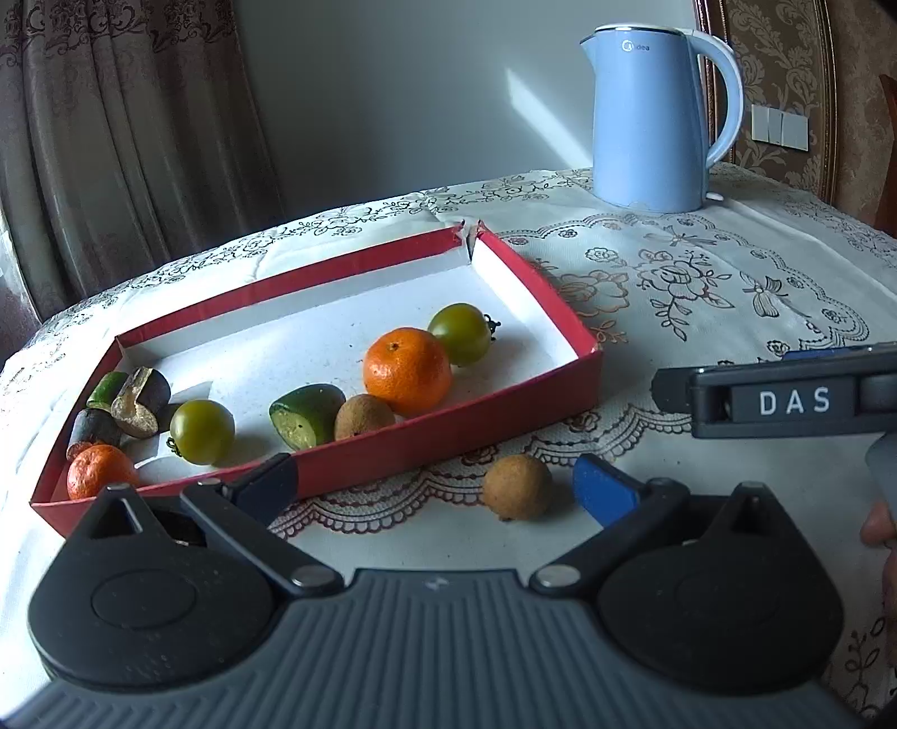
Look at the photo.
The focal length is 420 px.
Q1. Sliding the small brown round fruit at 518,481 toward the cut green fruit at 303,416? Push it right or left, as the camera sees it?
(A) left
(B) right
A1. A

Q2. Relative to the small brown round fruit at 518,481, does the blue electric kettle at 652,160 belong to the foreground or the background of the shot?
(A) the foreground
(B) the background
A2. B

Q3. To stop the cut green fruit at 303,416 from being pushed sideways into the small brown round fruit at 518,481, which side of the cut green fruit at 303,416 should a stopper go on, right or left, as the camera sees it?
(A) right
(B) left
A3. A

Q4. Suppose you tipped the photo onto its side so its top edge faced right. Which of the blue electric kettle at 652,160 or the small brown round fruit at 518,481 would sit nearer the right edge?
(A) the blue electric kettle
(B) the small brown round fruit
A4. A

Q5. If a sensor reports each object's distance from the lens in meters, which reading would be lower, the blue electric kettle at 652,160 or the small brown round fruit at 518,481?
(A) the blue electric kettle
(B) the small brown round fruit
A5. B

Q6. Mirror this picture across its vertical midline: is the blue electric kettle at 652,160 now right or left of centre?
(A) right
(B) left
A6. B

